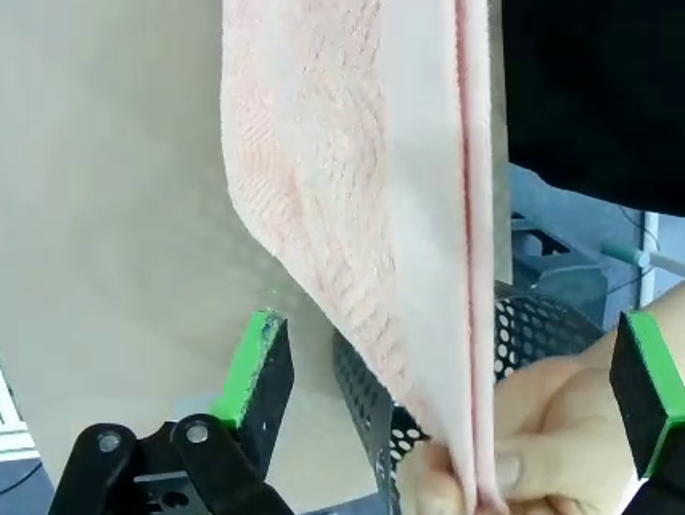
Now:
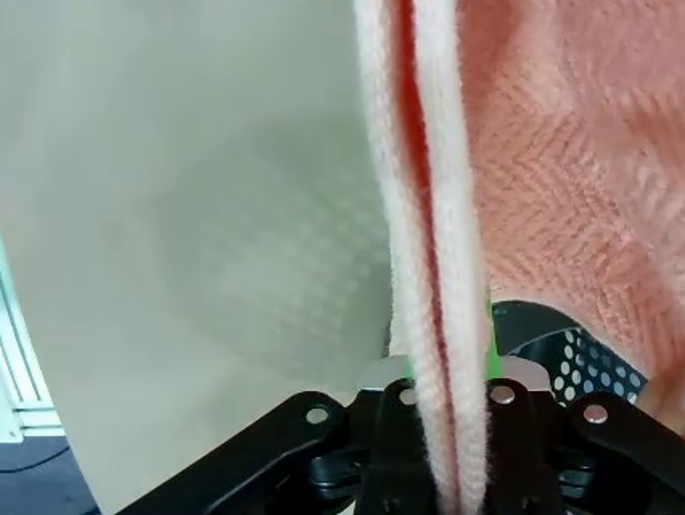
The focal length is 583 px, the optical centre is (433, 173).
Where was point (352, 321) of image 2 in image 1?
[305, 318]
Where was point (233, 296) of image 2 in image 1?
[194, 301]
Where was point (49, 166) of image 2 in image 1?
[17, 182]
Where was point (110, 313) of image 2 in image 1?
[77, 323]
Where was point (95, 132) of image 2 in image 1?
[61, 149]
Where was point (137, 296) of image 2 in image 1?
[103, 305]
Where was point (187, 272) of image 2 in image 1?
[150, 279]
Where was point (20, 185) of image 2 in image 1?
out of view
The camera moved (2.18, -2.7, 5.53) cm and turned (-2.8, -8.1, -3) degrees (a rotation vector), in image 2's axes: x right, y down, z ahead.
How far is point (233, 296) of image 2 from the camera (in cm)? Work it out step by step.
In image 1: (194, 301)
Lens distortion: too large to triangulate
Depth ~ 52.3 cm
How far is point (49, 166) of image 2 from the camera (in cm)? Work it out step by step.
In image 1: (17, 182)
Lens distortion: too large to triangulate
Depth ~ 44.4 cm
